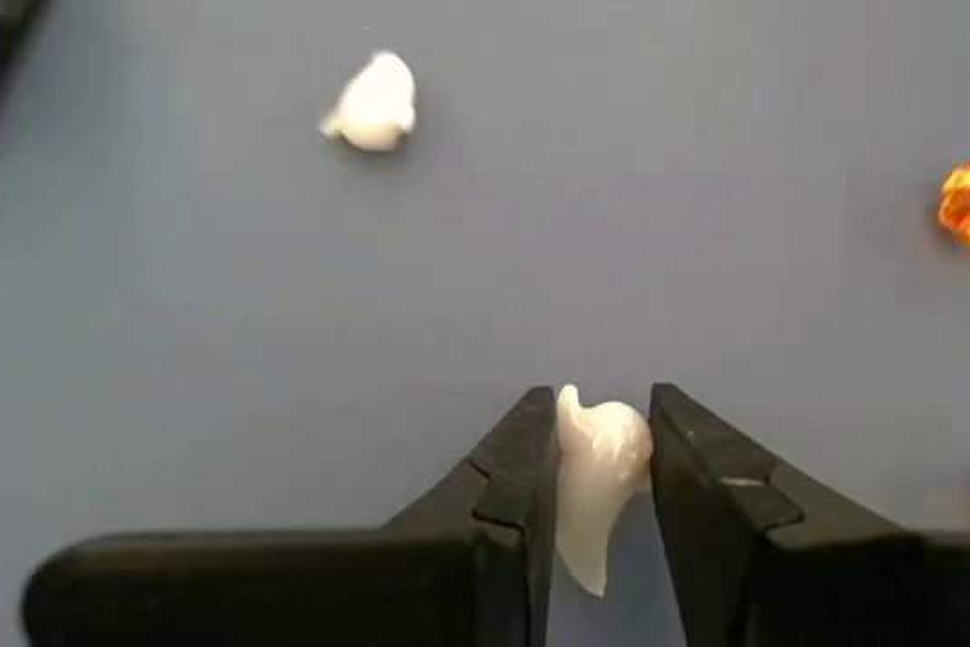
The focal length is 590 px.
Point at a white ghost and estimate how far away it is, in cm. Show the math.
Pixel: (604, 432)
Opposite edges: (602, 595), (604, 403)
Apparent size = sqrt((604 - 602)^2 + (595 - 403)^2) = 192 px
True size ≈ 3.5 cm
Depth = focal length * true size / apparent size = 590 * 3.5 / 192 = 10.8 cm
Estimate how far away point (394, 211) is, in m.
0.136
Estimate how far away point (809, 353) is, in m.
0.123
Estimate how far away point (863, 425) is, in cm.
11.7
